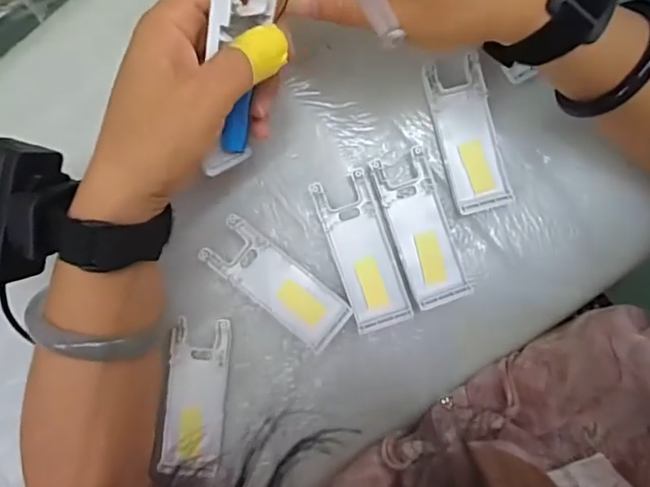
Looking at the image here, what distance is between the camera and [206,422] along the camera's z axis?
1.212ft

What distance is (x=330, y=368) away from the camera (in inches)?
14.57

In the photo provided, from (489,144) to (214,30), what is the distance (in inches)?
7.98

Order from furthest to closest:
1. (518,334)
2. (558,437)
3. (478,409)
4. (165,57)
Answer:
1. (518,334)
2. (478,409)
3. (558,437)
4. (165,57)

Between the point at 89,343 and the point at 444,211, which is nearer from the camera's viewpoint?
the point at 89,343

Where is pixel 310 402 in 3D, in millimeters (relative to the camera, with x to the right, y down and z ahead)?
(-10, 109, 368)

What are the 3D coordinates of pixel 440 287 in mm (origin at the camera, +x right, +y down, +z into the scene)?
(78, 30, 356)

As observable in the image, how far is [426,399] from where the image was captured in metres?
0.354

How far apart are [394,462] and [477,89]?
250 millimetres

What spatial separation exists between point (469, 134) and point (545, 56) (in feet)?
0.293

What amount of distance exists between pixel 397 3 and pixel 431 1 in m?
0.016

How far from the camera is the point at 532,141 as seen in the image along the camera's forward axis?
364 mm

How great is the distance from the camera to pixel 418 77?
0.365m

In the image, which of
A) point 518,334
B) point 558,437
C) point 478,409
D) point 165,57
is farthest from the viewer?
point 518,334

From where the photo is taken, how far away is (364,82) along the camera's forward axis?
0.377 m

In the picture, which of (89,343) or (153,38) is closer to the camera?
(153,38)

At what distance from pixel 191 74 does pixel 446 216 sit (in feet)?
0.631

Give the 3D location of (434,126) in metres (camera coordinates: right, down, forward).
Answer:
(0.076, -0.080, 0.363)

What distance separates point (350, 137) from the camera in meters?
0.375

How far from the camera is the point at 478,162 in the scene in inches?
14.36

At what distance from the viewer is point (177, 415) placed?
36.9cm

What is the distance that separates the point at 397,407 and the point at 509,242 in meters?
0.137

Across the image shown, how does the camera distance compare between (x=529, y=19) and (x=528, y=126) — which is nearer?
(x=529, y=19)
